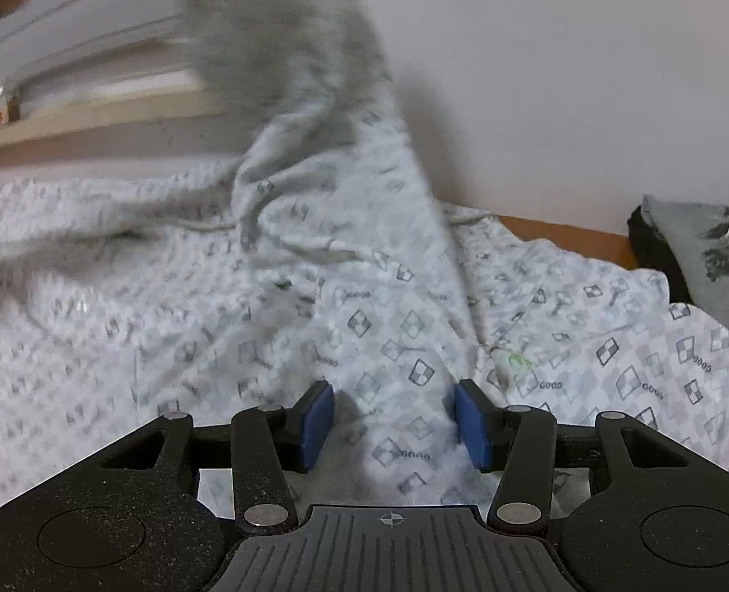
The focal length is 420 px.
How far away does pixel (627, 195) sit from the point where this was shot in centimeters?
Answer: It's 32.1 cm away.
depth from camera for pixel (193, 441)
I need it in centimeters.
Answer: Estimated at 8.6 cm.
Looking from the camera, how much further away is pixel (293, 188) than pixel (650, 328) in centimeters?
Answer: by 8.8 cm
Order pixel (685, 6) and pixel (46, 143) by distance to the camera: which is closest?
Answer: It looks like pixel (685, 6) is nearer.
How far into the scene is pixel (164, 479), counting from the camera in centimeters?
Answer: Close to 6.3 cm.
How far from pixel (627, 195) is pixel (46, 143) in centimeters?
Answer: Estimated: 80.1 cm.
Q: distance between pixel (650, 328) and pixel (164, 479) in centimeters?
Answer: About 15.4 cm apart.
